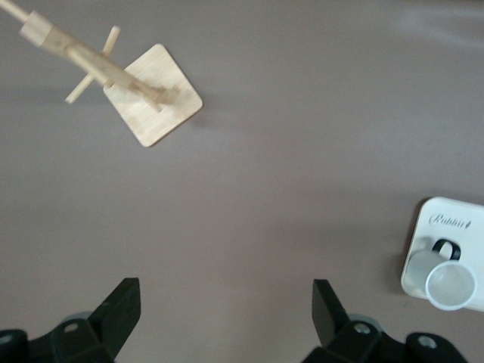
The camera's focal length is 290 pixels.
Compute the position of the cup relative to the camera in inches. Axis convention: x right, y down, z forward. [16.8, 8.0, 23.9]
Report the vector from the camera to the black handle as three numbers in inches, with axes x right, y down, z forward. [16.3, 5.0, 22.3]
